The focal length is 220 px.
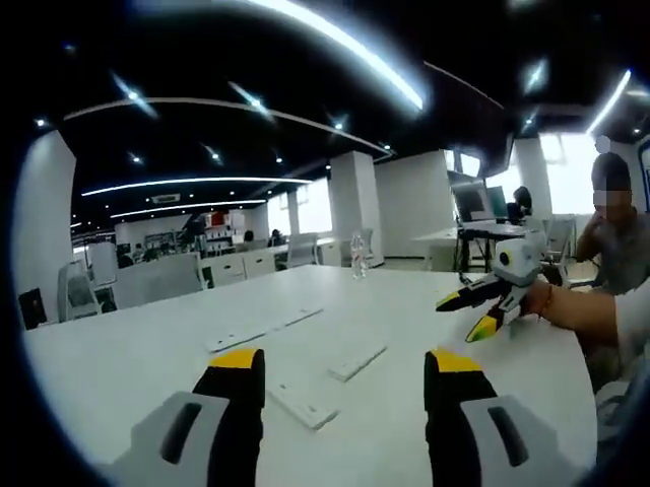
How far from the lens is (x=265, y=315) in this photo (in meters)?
0.518

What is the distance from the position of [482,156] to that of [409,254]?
416.1cm

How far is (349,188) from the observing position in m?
4.317

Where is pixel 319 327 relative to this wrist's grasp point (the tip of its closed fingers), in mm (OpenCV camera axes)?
(-40, 112, 309)

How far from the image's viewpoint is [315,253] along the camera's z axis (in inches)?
109.59

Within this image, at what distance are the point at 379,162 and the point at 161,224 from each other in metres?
6.280

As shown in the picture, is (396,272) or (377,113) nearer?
(396,272)

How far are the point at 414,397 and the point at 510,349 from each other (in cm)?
17.8

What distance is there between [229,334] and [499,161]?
1.315 meters

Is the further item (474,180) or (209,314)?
(474,180)

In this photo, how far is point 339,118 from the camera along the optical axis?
2.949 m

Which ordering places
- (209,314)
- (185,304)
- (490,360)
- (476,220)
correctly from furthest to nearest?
(476,220) > (185,304) > (209,314) > (490,360)

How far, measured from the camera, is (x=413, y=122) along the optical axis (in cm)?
312.5

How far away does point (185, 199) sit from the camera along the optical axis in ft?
15.678

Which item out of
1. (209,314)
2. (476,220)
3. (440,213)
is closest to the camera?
(209,314)

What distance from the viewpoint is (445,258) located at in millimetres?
2195

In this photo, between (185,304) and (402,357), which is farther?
(185,304)

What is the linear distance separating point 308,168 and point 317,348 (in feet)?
17.423

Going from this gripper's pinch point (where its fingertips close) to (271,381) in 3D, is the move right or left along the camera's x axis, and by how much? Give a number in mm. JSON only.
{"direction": "left", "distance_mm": 95}

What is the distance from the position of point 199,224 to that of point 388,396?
5768 mm

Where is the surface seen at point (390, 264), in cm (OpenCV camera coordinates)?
(108.8, 29.8, 448.0)

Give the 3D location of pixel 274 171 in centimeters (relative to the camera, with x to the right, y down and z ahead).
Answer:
(-163.7, -198.7, 502.2)

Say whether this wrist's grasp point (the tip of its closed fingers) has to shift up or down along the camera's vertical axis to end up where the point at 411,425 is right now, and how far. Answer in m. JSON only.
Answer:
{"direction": "down", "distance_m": 0.131}

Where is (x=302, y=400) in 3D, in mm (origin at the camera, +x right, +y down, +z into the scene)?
(-46, 187, 217)

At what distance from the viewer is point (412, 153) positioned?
447.7 cm

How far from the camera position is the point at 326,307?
1.791 ft

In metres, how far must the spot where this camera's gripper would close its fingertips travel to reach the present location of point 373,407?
0.155
